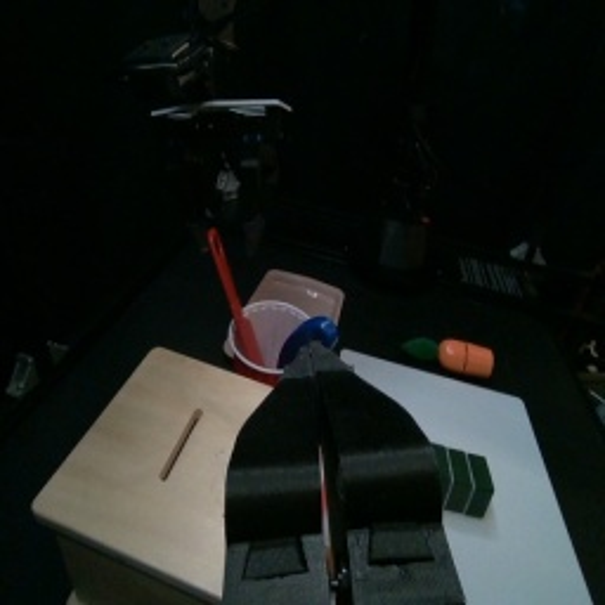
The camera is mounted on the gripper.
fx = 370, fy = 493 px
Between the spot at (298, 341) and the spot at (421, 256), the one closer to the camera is the spot at (298, 341).
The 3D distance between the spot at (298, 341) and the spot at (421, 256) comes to 18.1 in.
